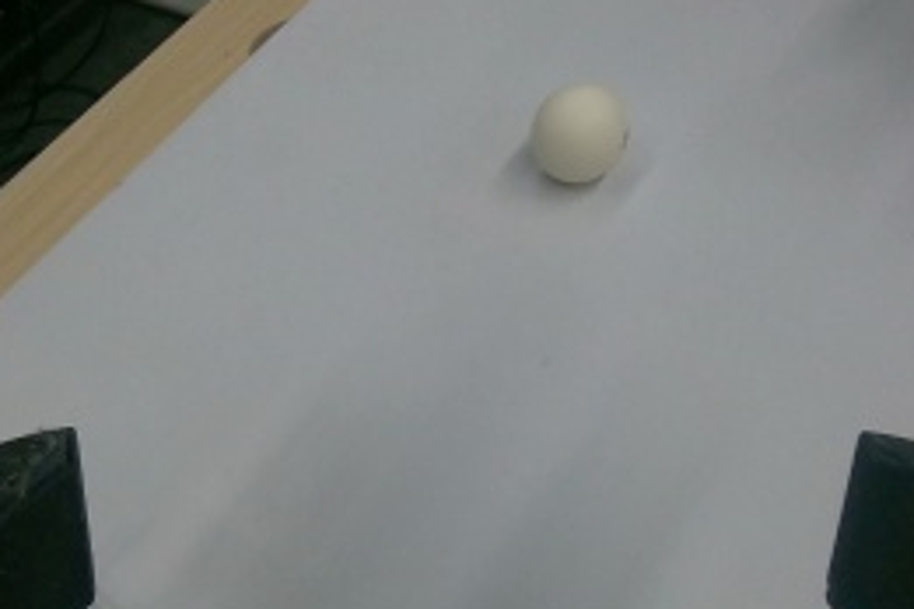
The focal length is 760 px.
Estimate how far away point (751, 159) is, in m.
0.326
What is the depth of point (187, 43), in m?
0.484
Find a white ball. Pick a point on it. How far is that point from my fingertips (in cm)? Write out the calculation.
Where the fingertips would meet: pixel (461, 450), depth ≈ 11.2 cm
White ball: pixel (579, 127), depth ≈ 30.6 cm
Forward = object depth - fingertip depth = 30.6 - 11.2 = 19.4 cm
Right of the fingertips ≈ 6.6 cm
Down from the fingertips ≈ -11.9 cm
Straight-line distance = sqrt(forward^2 + right^2 + down^2) = sqrt(19.4^2 + 6.6^2 + (-11.9)^2) = 23.7 cm
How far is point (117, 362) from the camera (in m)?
0.335
